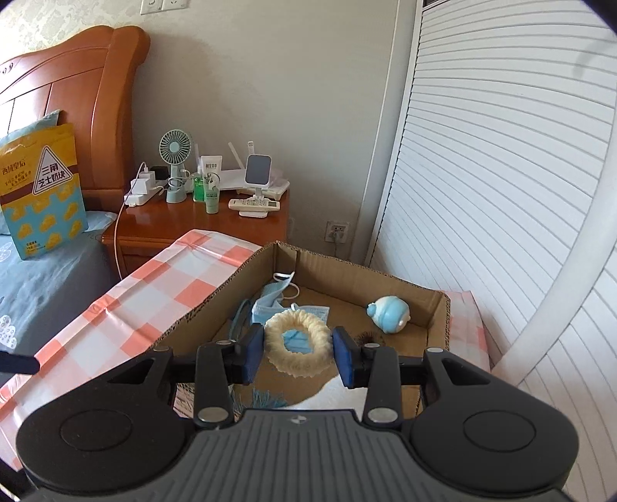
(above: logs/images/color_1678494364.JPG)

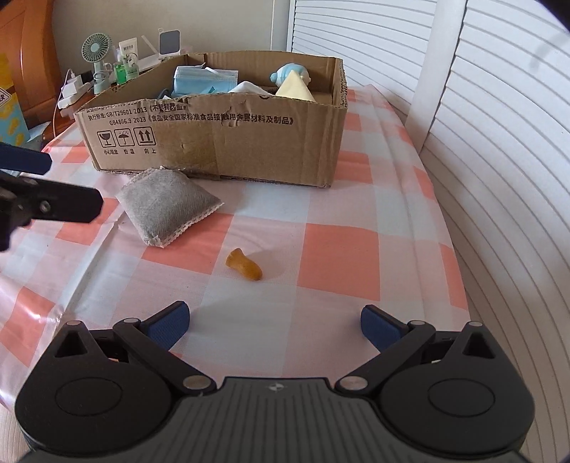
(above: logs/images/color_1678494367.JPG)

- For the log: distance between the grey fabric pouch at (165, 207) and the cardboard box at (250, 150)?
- As the crow flies, the grey fabric pouch at (165, 207) to the cardboard box at (250, 150) is 3.1 inches.
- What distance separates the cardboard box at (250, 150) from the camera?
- Relative to the camera, the cardboard box at (250, 150) sits at a depth of 7.8 inches.
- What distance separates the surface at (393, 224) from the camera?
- The camera is separated from the surface at (393, 224) by 7.8 inches.
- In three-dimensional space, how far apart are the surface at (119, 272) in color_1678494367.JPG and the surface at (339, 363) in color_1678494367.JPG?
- As the crow flies, the surface at (119, 272) in color_1678494367.JPG to the surface at (339, 363) in color_1678494367.JPG is 6.1 inches.
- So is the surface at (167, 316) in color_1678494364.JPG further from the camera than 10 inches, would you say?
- Yes
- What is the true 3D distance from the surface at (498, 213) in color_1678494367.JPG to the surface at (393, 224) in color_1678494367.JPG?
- Straight-line distance, the surface at (498, 213) in color_1678494367.JPG to the surface at (393, 224) in color_1678494367.JPG: 6.6 inches.
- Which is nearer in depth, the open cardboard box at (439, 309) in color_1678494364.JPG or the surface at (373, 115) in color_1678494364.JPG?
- Checking the open cardboard box at (439, 309) in color_1678494364.JPG against the surface at (373, 115) in color_1678494364.JPG, the one with less depth is the open cardboard box at (439, 309) in color_1678494364.JPG.
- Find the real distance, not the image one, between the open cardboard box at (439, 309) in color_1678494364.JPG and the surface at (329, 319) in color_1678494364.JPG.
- Going straight from the open cardboard box at (439, 309) in color_1678494364.JPG to the surface at (329, 319) in color_1678494364.JPG covers 5.8 inches.
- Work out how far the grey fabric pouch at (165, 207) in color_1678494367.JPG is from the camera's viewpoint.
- Relative to the camera, the grey fabric pouch at (165, 207) in color_1678494367.JPG sits at a depth of 7.3 inches.
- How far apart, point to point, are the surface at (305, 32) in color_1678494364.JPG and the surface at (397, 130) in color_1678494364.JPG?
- The estimated distance from the surface at (397, 130) in color_1678494364.JPG to the surface at (305, 32) in color_1678494364.JPG is 17.5 inches.
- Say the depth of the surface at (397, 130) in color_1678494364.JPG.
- The camera is separated from the surface at (397, 130) in color_1678494364.JPG by 32.9 inches.
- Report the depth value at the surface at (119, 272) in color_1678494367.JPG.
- The surface at (119, 272) in color_1678494367.JPG sits 6.5 inches from the camera.
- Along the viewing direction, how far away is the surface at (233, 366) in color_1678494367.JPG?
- The surface at (233, 366) in color_1678494367.JPG appears at a camera distance of 5.1 inches.
